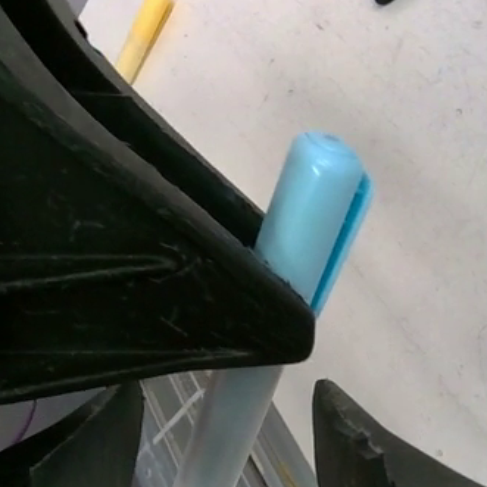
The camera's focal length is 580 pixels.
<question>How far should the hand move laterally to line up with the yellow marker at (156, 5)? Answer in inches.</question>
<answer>Left: 3.0 in</answer>
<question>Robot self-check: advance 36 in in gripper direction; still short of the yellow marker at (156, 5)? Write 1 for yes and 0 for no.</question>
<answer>0</answer>
